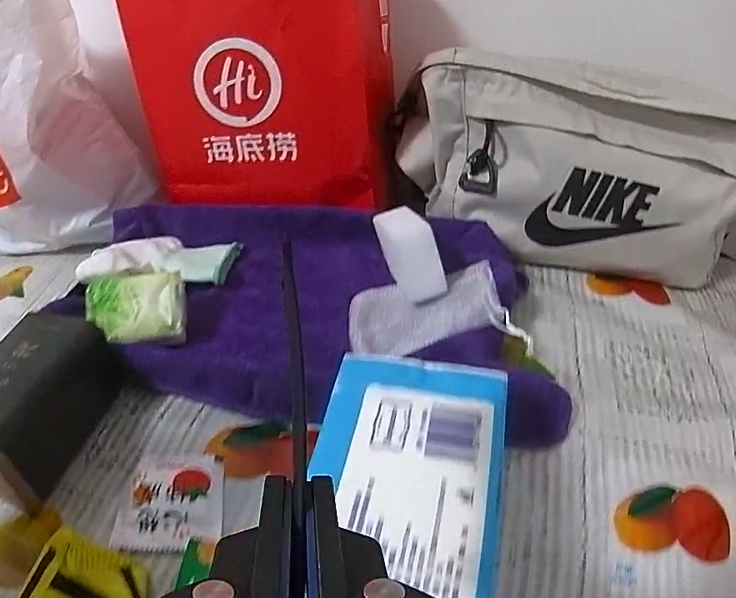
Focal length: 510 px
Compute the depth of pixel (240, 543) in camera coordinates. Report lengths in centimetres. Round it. 9 centimetres
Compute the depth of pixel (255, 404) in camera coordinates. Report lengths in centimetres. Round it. 31 centimetres
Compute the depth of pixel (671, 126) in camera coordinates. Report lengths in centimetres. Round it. 38 centimetres
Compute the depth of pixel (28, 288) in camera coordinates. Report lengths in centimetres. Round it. 45 centimetres
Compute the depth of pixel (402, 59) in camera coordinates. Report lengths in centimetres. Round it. 50 centimetres
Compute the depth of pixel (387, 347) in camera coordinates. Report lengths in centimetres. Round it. 34 centimetres
